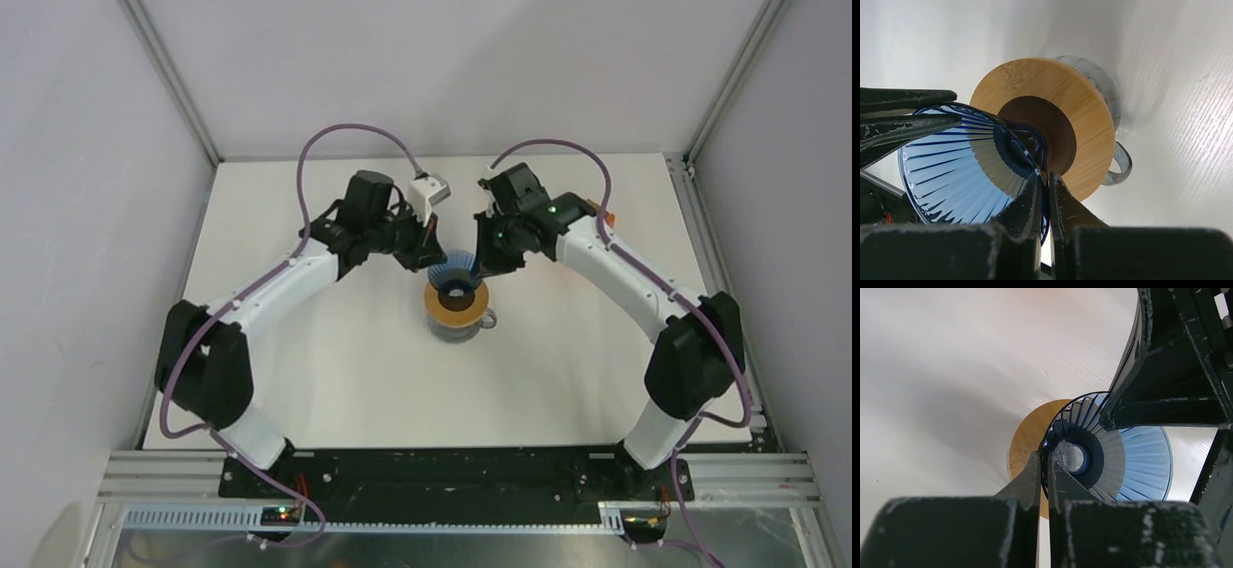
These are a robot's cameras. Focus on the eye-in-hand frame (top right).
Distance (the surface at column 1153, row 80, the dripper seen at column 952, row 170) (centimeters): 19.5
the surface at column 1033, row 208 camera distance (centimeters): 9.2
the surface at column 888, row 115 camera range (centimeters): 11.5
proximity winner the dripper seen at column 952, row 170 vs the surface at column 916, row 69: dripper seen at column 952, row 170
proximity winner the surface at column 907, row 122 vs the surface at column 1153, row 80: surface at column 907, row 122
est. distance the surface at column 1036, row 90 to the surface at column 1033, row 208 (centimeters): 11.5
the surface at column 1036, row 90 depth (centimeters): 19.1
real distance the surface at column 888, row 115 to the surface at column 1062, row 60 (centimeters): 19.9
